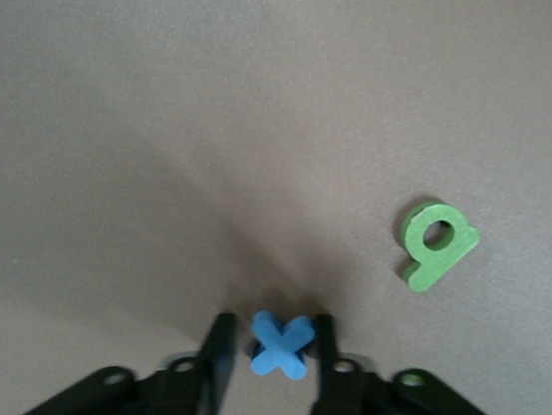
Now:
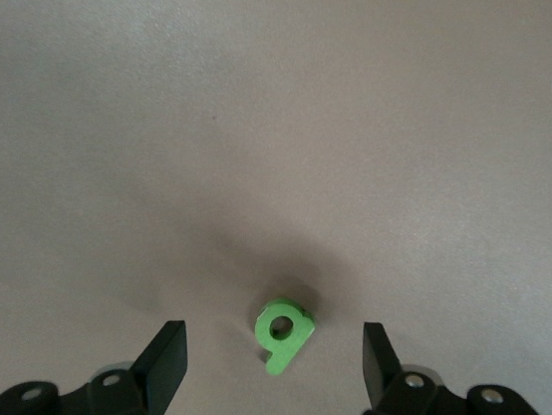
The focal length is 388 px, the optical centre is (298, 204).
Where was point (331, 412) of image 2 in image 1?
[466, 348]
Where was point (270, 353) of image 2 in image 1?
[418, 264]
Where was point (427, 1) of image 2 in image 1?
out of view
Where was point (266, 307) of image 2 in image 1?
[424, 208]
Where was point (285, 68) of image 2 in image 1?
out of view
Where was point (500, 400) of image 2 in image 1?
on the gripper
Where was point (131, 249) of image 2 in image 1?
[262, 114]
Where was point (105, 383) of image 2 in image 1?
on the gripper
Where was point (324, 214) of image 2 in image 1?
[511, 103]
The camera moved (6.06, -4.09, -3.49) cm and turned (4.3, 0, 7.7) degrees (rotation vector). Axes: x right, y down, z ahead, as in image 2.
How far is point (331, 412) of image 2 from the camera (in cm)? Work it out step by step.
Match in image 1: (466, 348)
Lens distortion: small
Without the rotation = (466, 348) rotated by (-4.3, 0, -7.7) degrees = (491, 357)
Shift in x = 491 − 331 = 160 px
Pixels from centre = 491 − 298 = 193 px
Depth = (focal length × move right − pixels from centre × move ahead) ÷ shift = (388 × 6.06 − 193 × (-3.49)) ÷ 160 = (2351.28 − (-673.57)) ÷ 160 = 3024.85 ÷ 160 = 18.9 cm
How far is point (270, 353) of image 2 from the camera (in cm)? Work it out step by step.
Match in image 1: (418, 264)
Lens distortion: small
Without the rotation = (418, 264) rotated by (-4.3, 0, -7.7) degrees = (429, 277)
Shift in x = 429 − 270 = 159 px
Pixels from centre = 429 − 298 = 131 px
Depth = (focal length × move right − pixels from centre × move ahead) ÷ shift = (388 × 6.06 − 131 × (-3.49)) ÷ 159 = (2351.28 − (-457.19)) ÷ 159 = 2808.47 ÷ 159 = 17.7 cm
